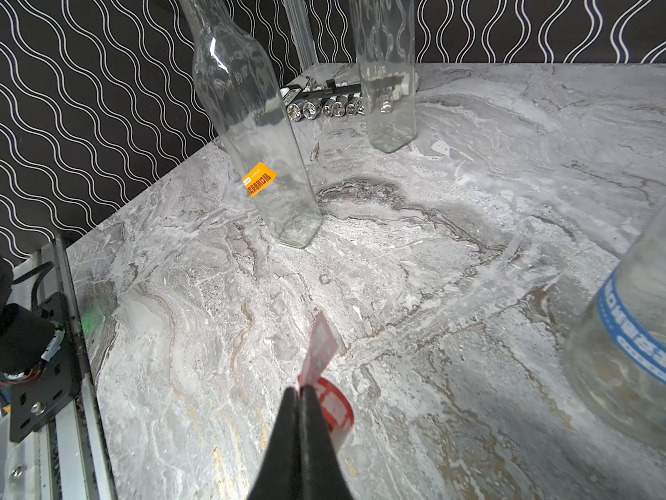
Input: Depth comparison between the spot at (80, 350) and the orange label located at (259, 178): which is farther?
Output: The spot at (80, 350)
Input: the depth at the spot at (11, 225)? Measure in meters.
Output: About 0.445 m
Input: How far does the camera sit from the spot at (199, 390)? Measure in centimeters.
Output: About 25.3 cm
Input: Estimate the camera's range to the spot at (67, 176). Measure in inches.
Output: About 19.0 in
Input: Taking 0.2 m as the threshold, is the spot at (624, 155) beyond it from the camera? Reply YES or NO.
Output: YES
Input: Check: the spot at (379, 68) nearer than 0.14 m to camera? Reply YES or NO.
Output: NO
